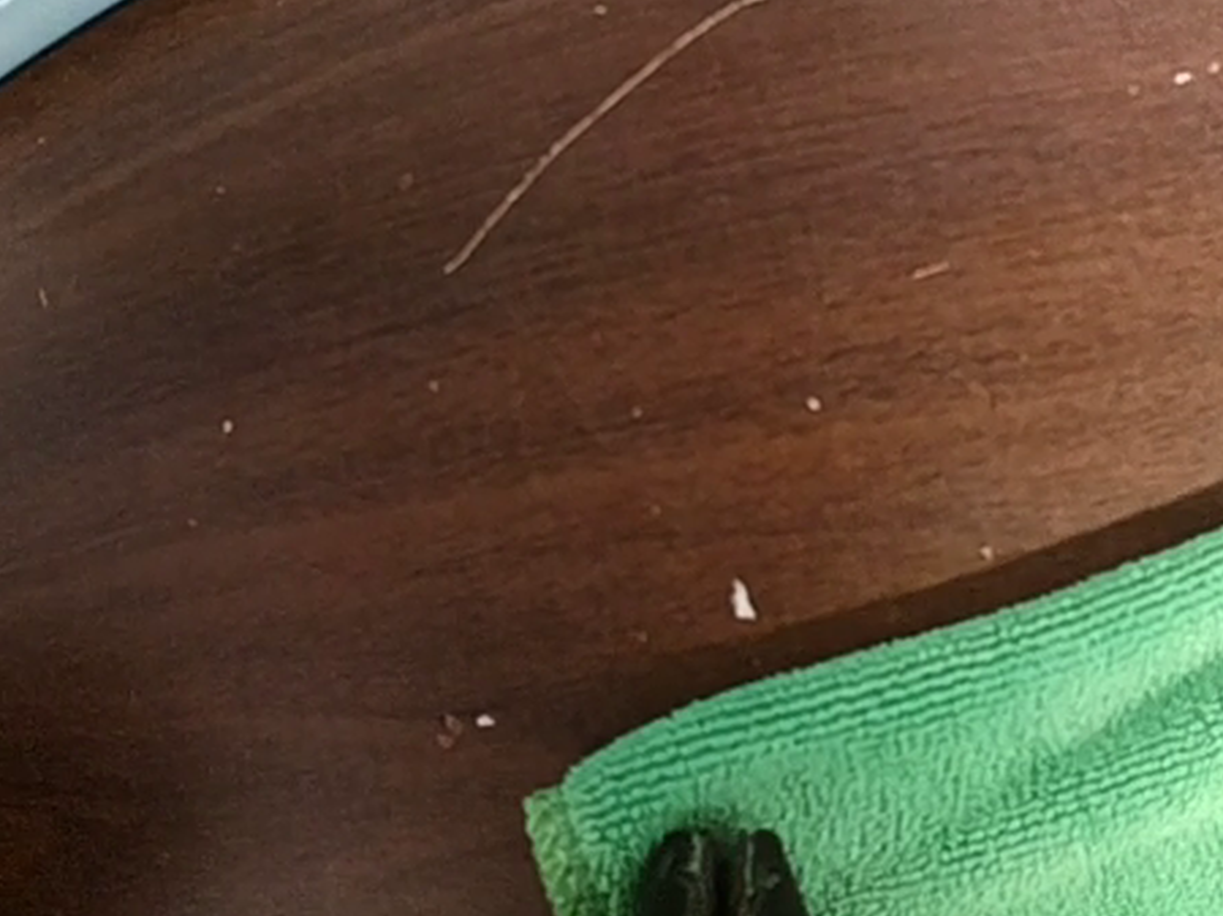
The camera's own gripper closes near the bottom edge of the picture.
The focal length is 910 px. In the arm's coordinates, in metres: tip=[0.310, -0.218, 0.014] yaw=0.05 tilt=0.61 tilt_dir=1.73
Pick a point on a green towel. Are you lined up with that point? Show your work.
Green towel: pixel (1178, 756)
Where the gripper would land if lowered straight down: (723, 861)
Offset right in the image ≈ 0.053 m
Offset up in the image ≈ 0.012 m
Image right, in the arm's axes = (cos(yaw), sin(yaw)) = (cos(0.05), sin(0.05)) = (0.999, 0.050)
Image up, in the arm's axes = (-sin(yaw), cos(yaw)) = (-0.050, 0.999)
Move = offset right * image right + offset up * image up = 0.053 * (0.999, 0.050) + 0.012 * (-0.050, 0.999) = (0.052, 0.015) m
Goal = tip + move = (0.310, -0.218) + (0.052, 0.015) = (0.362, -0.203) m
Length of the move = sqrt(0.052^2 + 0.015^2) = 0.054 m
Lined up (within 0.02 m)? 0.054 >= 0.02, so no
